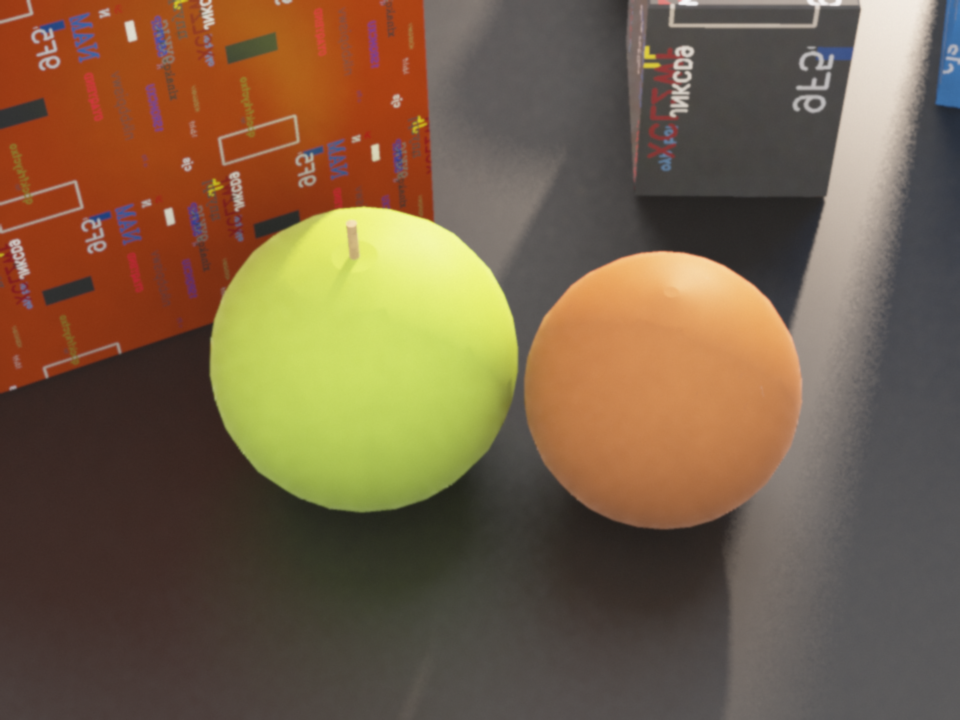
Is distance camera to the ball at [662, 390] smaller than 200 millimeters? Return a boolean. False
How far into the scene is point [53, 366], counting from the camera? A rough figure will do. 442 millimeters.
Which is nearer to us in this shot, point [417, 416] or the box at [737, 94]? Point [417, 416].
